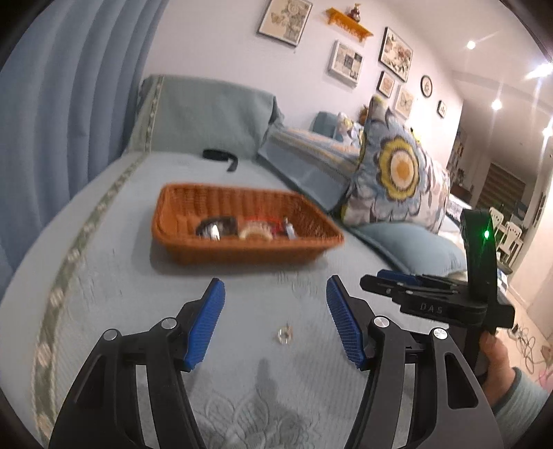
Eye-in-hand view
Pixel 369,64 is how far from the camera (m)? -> 1.286 m
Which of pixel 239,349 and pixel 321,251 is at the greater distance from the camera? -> pixel 321,251
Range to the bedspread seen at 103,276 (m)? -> 0.205 m
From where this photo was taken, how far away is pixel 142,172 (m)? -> 0.581 m
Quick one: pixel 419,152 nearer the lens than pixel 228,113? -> yes
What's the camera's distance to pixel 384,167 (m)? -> 0.491 m
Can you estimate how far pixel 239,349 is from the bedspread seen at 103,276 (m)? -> 0.197 m
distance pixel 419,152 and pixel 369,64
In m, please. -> 1.447 m
